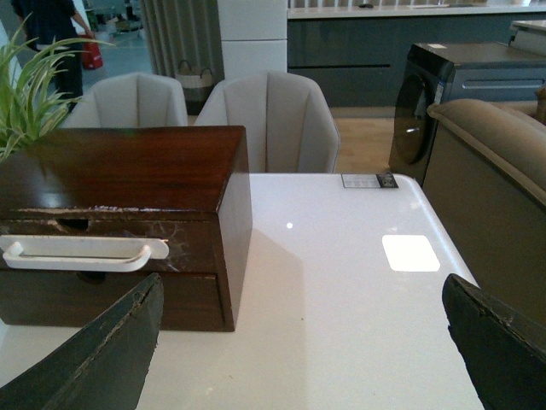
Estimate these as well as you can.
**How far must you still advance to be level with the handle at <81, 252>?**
0.24 metres along the approach axis.

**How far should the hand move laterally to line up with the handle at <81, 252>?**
0.23 metres left, more or less.

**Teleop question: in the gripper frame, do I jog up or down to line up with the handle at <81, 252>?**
It's down.

